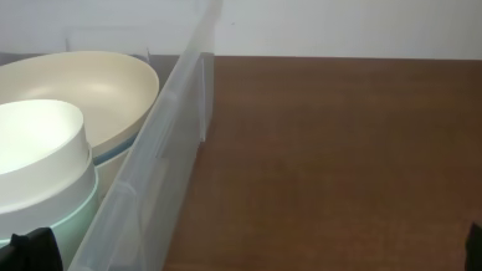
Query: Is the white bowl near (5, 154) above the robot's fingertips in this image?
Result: yes
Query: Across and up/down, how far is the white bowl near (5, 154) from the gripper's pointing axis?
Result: 163 millimetres to the left, 70 millimetres down
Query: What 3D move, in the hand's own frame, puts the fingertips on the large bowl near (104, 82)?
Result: 159 millimetres to the left, 88 millimetres down, 325 millimetres forward
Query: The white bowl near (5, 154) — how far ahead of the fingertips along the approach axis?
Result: about 152 millimetres
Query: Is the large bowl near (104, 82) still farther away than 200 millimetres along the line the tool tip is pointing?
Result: yes
